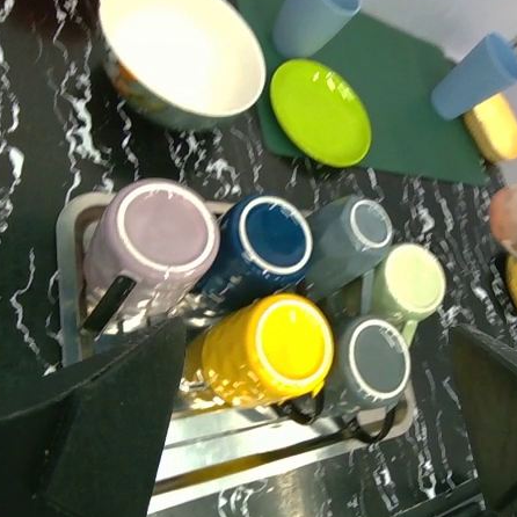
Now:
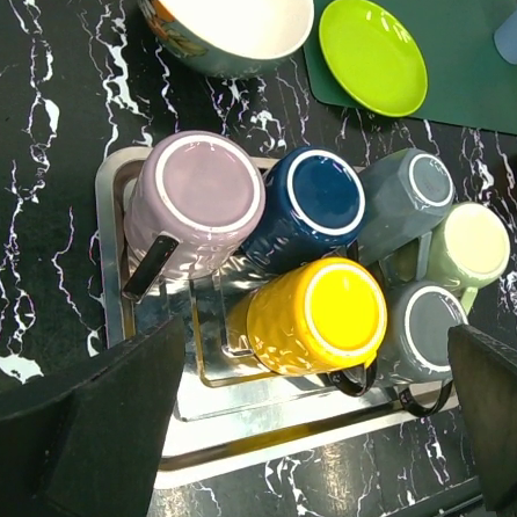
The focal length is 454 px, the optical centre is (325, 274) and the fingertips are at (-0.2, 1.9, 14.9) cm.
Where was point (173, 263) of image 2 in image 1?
[131, 301]
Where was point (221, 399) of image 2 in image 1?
[176, 431]
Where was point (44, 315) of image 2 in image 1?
[1, 353]
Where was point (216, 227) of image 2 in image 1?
[173, 267]
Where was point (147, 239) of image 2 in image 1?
[107, 278]
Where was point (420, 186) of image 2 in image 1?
[361, 229]
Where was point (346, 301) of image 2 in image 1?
[294, 334]
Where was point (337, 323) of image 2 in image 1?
[287, 355]
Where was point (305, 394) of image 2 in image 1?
[257, 425]
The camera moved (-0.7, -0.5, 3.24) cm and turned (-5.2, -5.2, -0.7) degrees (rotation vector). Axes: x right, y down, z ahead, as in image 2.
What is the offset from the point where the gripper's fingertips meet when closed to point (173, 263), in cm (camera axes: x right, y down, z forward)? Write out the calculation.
Same point in image 1: (131, 301)
Lens distortion: small
Without the rotation = (131, 301) rotated by (5.2, 5.2, 0.7) degrees = (178, 257)
Shift in y = 257 - 263 = -6 px, too small to triangulate
Depth ≈ 32.3 cm
Right of the camera = (x - centre x) · depth / focal length = (173 - 325) · 32.3 / 454 = -10.8 cm
Down from the camera = (y - centre y) · depth / focal length = (263 - 274) · 32.3 / 454 = -0.8 cm
From the fingertips = (right, down, depth) - fingertips = (-10.8, -0.8, 32.3) - (-0.2, 1.9, 14.9) = (-10.6, -2.7, 17.4) cm
Would the fingertips close on that exact spot? no
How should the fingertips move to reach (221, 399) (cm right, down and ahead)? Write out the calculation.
Same point in image 1: (176, 431)
Lens distortion: small, but the parallax is too slight for a reliable depth
Depth ≈ 35.5 cm
Right of the camera = (x - centre x) · depth / focal length = (221 - 325) · 35.5 / 454 = -8.1 cm
Down from the camera = (y - centre y) · depth / focal length = (399 - 274) · 35.5 / 454 = 9.8 cm
From the fingertips = (right, down, depth) - fingertips = (-8.1, 9.8, 35.5) - (-0.2, 1.9, 14.9) = (-7.9, 7.9, 20.6) cm
Would the fingertips close on that exact spot? no
